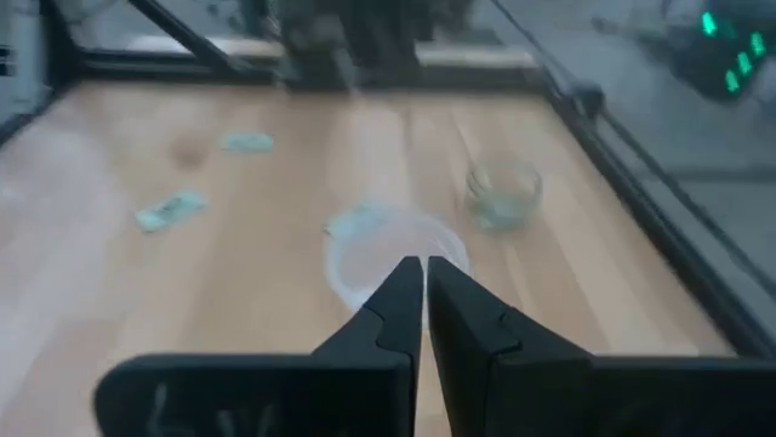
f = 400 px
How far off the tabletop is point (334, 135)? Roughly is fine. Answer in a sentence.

It's 0 centimetres up.

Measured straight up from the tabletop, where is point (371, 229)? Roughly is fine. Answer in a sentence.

It's 4 centimetres up.

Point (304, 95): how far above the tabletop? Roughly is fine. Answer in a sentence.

It's 0 centimetres up.

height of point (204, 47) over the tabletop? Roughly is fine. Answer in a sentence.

Its height is 5 centimetres.

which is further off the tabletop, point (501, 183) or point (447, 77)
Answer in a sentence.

It's point (501, 183).

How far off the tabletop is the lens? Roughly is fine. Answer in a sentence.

The camera is at 27 centimetres.

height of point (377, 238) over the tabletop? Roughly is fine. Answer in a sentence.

Its height is 3 centimetres.

